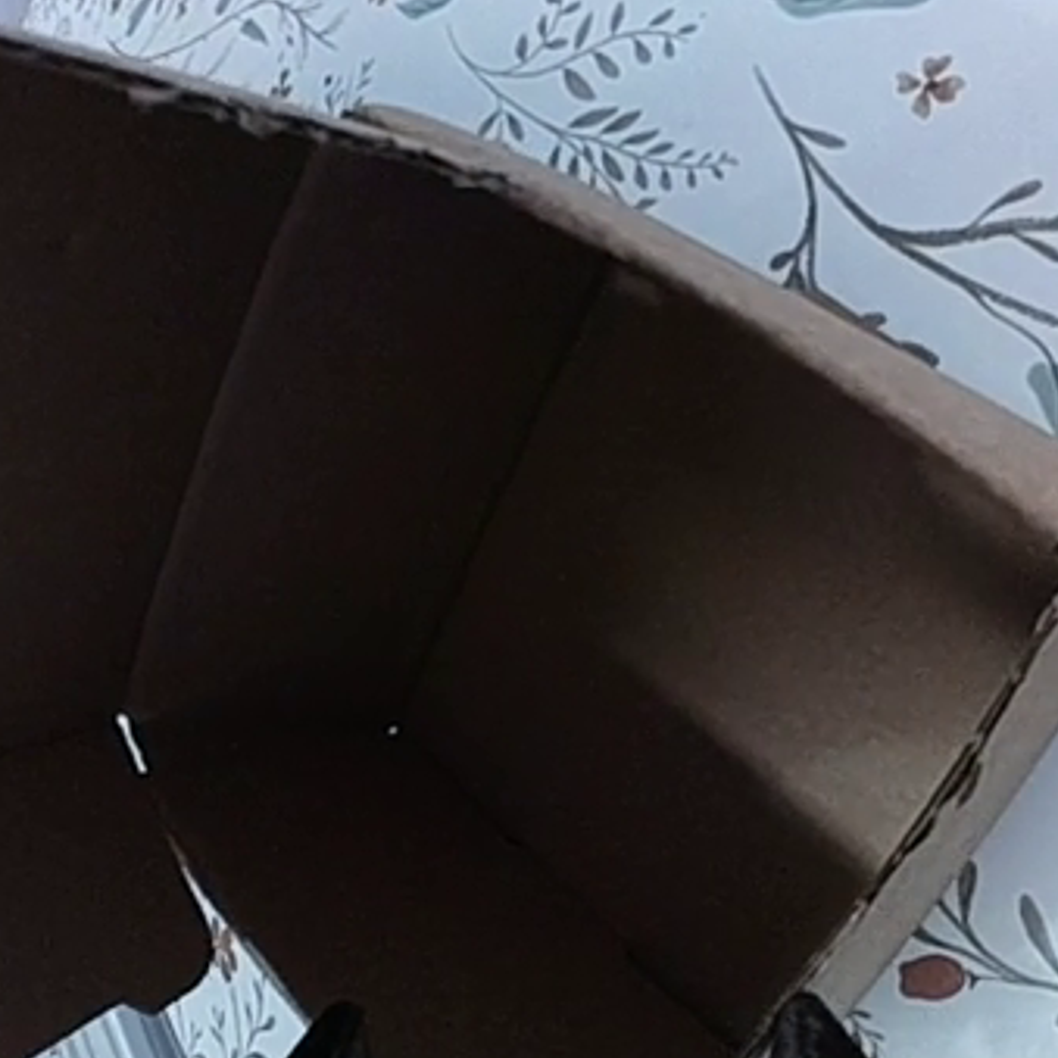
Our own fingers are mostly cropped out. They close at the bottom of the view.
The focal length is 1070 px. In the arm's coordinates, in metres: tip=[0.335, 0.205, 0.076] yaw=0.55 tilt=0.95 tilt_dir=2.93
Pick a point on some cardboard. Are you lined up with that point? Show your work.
Cardboard: pixel (585, 631)
Spot straight below the gripper: (883, 921)
Offset right in the image: about -0.055 m
Offset up in the image: about 0.043 m
Image right, in the arm's axes = (cos(yaw), sin(yaw)) = (cos(0.55), sin(0.55)) = (0.853, 0.523)
Image up, in the arm's axes = (-sin(yaw), cos(yaw)) = (-0.523, 0.853)
Move = offset right * image right + offset up * image up = -0.055 * (0.853, 0.523) + 0.043 * (-0.523, 0.853) = (-0.069, 0.008) m
New position = tip + move = (0.335, 0.205) + (-0.069, 0.008) = (0.266, 0.213) m
Length of the move = sqrt((-0.069)^2 + 0.008^2) = 0.069 m
Lined up (within 0.02 m)? 0.069 >= 0.02, so no
